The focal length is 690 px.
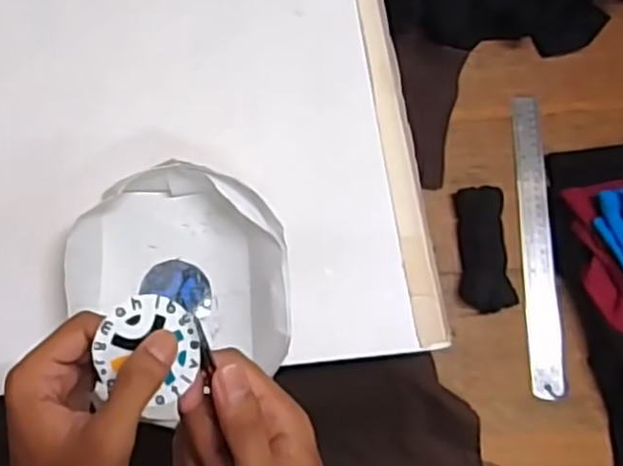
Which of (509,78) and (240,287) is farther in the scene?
(509,78)

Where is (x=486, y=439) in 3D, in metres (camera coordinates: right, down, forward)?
(0.165, 0.202, 0.762)

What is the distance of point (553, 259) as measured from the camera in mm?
797

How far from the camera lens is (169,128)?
0.580 meters

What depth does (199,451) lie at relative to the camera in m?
0.376

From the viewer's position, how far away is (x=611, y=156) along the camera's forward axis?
0.850 m

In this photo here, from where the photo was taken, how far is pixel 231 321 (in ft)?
1.812

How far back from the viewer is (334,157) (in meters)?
0.596

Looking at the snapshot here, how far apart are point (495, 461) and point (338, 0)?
1.564 ft

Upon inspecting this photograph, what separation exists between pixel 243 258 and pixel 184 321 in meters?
0.193

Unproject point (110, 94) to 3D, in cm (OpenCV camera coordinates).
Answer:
(-17.5, -12.1, 57.3)

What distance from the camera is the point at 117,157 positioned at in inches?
22.24

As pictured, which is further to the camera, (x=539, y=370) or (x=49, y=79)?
(x=539, y=370)

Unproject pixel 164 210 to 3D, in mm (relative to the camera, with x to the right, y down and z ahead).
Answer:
(-122, -19, 560)

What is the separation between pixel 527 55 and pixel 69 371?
68.8 cm

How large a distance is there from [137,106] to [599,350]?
0.525 meters

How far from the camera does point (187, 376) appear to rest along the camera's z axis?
0.366m

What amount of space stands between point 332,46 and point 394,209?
0.154m

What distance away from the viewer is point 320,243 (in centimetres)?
58.2

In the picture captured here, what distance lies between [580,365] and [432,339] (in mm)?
263
